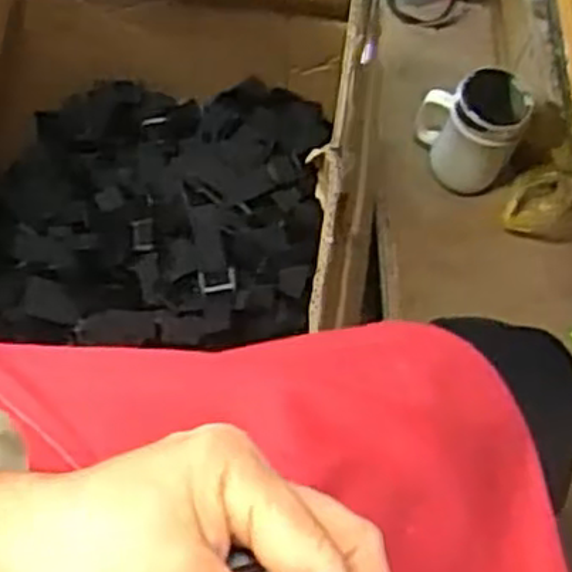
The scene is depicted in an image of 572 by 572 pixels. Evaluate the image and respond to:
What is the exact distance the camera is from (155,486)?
0.259 metres

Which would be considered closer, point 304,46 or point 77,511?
point 77,511

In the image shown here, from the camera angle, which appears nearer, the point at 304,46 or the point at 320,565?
the point at 320,565

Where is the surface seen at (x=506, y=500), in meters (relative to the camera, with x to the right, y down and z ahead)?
(0.098, 0.096, 0.416)

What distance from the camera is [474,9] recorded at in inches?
43.35

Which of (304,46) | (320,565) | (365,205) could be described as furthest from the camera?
(304,46)

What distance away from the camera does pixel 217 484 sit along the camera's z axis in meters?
0.259

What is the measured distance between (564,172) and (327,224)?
43.0 centimetres

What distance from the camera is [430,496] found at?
404 millimetres

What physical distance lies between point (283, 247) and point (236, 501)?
0.596 m

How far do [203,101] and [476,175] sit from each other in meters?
0.325

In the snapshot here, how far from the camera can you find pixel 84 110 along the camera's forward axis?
1.039 m

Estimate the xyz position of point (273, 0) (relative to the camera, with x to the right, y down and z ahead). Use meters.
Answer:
(-0.012, -0.273, 0.883)

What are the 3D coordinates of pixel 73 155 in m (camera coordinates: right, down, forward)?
(-0.236, -0.145, 1.016)

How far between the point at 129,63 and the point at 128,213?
255 millimetres

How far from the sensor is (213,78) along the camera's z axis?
1.047 m

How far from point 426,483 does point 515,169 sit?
26.06 inches

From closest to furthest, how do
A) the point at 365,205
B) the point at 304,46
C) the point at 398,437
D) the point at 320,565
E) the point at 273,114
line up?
the point at 320,565 < the point at 398,437 < the point at 365,205 < the point at 304,46 < the point at 273,114

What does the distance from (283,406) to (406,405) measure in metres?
0.057

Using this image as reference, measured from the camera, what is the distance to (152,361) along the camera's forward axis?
39.8 cm

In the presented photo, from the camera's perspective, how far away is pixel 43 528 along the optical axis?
0.255 metres

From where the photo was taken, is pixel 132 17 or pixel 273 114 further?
pixel 273 114

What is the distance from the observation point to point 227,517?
0.854 feet
